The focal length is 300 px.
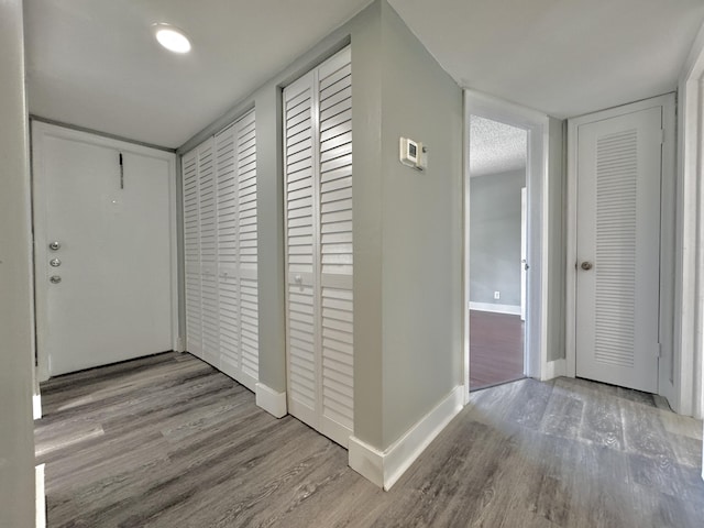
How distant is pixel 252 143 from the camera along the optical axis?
2.05m

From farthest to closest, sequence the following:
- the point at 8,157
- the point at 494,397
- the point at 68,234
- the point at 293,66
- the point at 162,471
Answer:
the point at 68,234 > the point at 494,397 > the point at 293,66 > the point at 162,471 > the point at 8,157

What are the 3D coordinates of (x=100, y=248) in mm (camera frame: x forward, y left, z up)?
(2629, 2198, 139)

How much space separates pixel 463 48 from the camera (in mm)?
1522

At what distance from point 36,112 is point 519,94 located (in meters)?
3.44

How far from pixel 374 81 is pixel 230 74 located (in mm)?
1015

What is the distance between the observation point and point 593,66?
1665mm

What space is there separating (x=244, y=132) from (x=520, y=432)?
8.36 ft

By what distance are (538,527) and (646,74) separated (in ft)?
7.82

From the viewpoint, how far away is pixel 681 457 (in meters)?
1.42

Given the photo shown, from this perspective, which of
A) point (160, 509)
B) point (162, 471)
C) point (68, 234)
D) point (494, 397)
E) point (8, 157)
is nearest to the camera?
point (8, 157)

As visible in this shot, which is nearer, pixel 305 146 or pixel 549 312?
pixel 305 146

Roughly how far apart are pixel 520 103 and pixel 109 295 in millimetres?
3674

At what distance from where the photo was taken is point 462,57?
5.23ft

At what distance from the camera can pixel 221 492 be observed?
4.12 feet

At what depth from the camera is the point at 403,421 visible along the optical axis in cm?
140

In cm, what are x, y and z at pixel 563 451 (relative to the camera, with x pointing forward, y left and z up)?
(148, -104, -93)

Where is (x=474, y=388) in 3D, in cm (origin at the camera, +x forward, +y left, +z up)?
(217, -89, -90)

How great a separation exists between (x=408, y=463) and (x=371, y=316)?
729 mm

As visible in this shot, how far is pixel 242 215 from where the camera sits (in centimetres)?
218

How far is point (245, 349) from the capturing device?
86.2 inches

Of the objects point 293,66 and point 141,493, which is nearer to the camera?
point 141,493

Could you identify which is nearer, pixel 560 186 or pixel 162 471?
pixel 162 471
